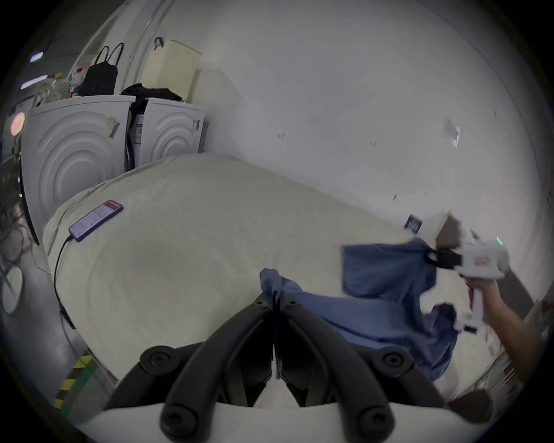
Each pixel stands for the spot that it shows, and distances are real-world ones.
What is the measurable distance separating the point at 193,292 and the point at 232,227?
220mm

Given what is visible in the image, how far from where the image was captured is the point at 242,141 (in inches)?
45.89

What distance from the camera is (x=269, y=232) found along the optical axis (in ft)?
1.519

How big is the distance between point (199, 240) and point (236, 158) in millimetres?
1056

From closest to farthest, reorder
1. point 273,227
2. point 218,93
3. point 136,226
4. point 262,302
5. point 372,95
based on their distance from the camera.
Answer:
1. point 262,302
2. point 136,226
3. point 273,227
4. point 372,95
5. point 218,93

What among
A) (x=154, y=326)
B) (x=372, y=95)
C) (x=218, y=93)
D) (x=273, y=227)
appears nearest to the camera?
(x=154, y=326)

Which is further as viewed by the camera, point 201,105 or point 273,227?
point 201,105

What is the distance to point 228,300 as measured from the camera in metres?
0.245

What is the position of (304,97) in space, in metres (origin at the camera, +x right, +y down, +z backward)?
(0.197, -0.896, -0.943)

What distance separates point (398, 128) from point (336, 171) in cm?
61.6

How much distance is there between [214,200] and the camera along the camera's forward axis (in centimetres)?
51.4

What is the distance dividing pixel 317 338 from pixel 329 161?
3.917ft

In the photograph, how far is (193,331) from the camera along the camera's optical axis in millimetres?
178

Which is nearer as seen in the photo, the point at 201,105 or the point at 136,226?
the point at 136,226

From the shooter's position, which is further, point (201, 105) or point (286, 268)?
point (201, 105)

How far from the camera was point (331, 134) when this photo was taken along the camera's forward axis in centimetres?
101.1

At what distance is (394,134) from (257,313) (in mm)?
1380

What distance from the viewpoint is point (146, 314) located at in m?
0.163

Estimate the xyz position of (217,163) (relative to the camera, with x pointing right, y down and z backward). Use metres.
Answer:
(-0.358, -0.353, -0.901)

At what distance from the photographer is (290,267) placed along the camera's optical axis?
1.201ft

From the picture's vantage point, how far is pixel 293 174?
3.878 ft

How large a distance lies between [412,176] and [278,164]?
107.5 cm

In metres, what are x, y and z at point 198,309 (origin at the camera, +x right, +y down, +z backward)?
(-0.122, 0.135, -0.210)
